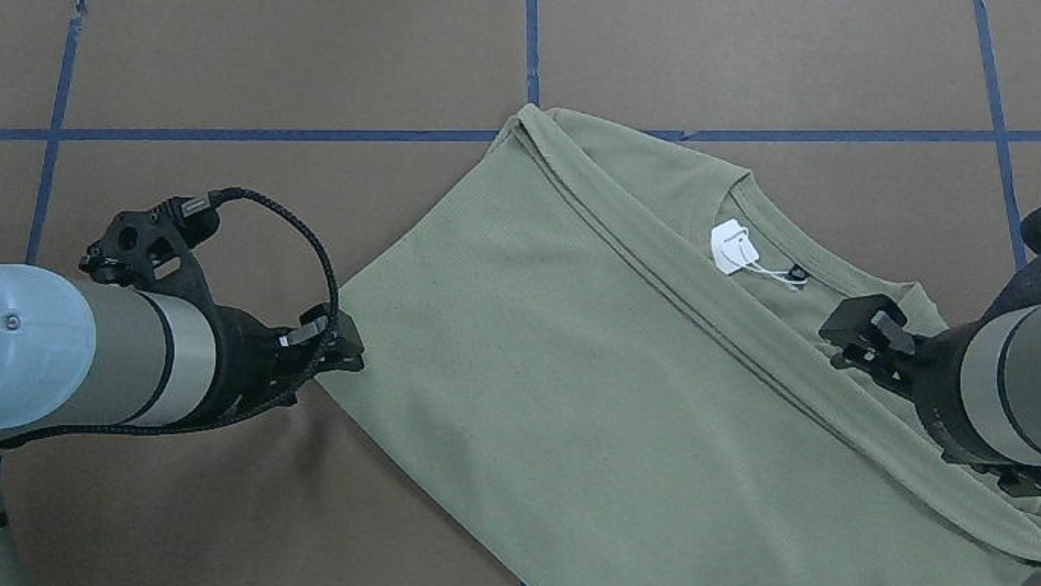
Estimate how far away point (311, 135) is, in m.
0.898
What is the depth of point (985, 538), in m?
0.765
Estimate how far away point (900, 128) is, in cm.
90.2
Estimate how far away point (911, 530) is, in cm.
78.2
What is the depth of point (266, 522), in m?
0.788
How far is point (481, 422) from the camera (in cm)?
79.6
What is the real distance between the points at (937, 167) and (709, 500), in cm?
34.6
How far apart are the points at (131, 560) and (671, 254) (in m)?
0.465
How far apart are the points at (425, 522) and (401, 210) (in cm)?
25.4
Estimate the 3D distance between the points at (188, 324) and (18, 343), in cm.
12.3
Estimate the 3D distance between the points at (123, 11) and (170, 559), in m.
0.478
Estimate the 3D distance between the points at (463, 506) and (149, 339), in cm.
30.1
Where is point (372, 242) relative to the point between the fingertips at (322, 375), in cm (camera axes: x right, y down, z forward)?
2.5, -10.1, 7.1
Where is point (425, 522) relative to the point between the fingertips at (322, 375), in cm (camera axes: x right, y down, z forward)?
7.8, 10.8, -0.6
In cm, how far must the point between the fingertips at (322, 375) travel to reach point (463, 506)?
14.3
